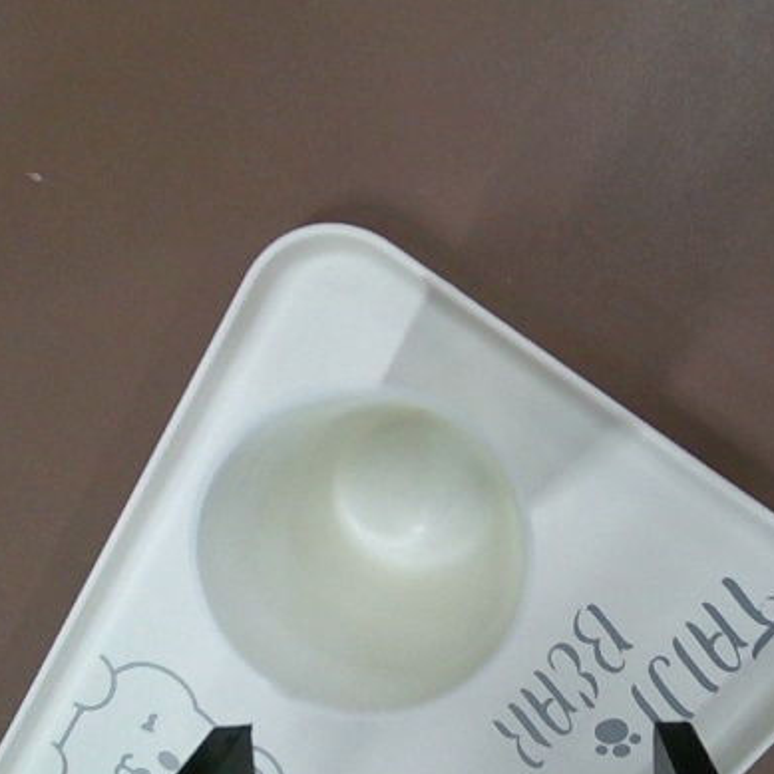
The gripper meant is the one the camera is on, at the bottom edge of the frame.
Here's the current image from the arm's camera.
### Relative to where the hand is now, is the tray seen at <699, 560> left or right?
Should be right.

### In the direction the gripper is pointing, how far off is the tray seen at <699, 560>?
8.0 centimetres along the approach axis.

